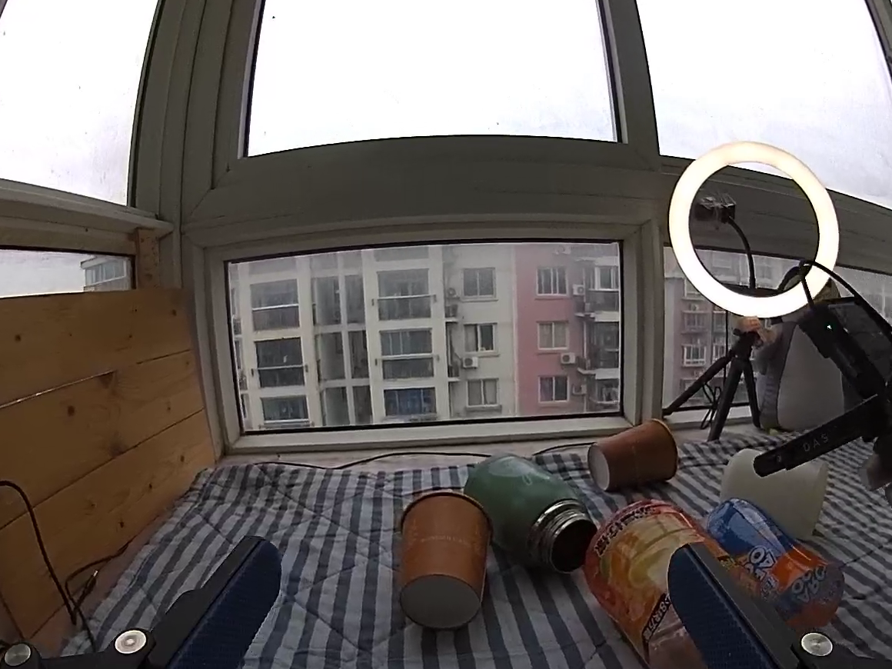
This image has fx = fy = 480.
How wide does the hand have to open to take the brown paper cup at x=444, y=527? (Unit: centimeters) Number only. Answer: 5.8
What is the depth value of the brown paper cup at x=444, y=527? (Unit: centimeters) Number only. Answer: 32.4
